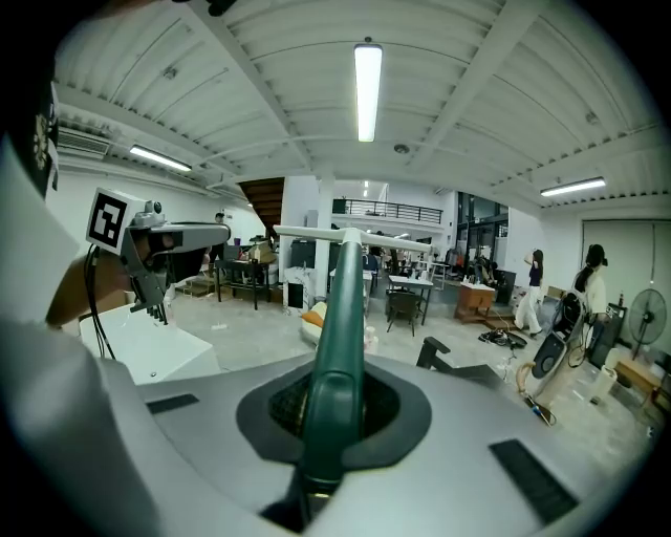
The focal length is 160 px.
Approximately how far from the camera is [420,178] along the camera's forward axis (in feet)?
8.239

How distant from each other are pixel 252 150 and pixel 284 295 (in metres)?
2.711

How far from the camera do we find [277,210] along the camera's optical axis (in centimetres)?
414.8

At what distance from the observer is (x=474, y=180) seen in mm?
2284

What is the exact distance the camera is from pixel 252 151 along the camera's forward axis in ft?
7.497

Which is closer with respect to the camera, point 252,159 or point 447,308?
point 252,159

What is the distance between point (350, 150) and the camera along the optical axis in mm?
2299

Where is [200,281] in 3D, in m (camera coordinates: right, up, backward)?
(-3.547, -0.267, -3.372)

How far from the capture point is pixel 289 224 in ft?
10.927

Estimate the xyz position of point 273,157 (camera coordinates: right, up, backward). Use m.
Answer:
(-1.233, 2.192, -2.551)

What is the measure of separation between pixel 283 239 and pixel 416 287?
2.725 m

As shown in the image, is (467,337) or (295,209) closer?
(467,337)

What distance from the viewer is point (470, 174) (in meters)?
2.220

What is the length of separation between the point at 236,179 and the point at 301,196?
1.603 metres

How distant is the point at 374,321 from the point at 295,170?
10.544 ft

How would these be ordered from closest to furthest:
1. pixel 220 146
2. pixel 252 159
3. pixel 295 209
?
1. pixel 220 146
2. pixel 252 159
3. pixel 295 209

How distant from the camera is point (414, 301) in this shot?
7.030 feet

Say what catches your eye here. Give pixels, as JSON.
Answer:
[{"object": "green handle", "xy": [341, 314]}]
